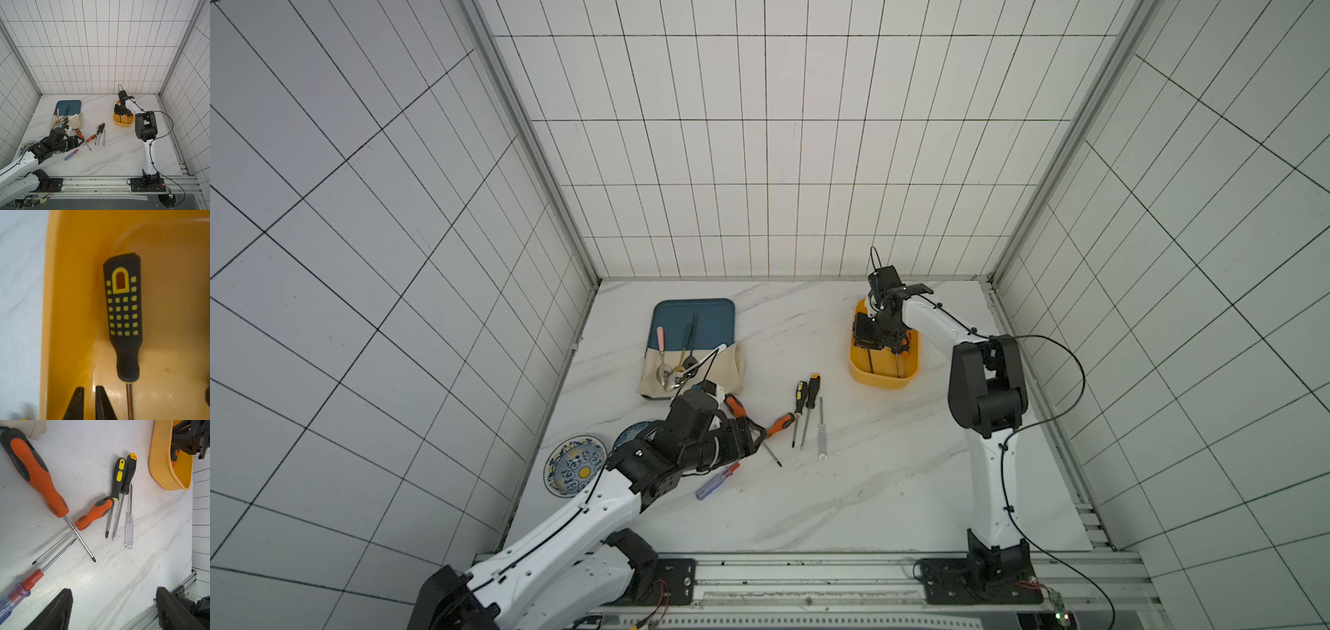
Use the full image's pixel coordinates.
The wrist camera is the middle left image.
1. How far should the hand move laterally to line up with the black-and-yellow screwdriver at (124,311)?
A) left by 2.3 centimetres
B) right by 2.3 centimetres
B)
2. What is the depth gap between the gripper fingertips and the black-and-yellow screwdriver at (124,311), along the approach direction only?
1.8 centimetres.
